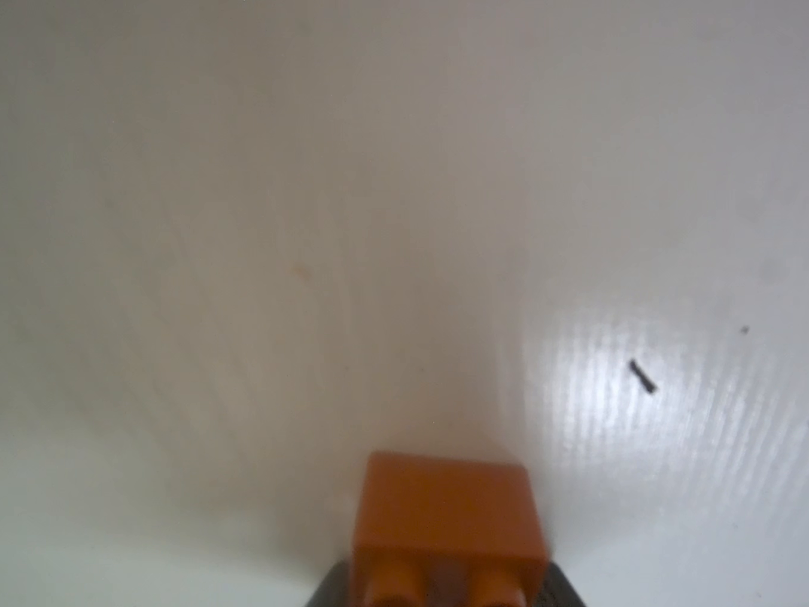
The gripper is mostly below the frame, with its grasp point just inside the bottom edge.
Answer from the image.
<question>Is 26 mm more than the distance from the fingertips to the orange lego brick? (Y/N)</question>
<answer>N</answer>
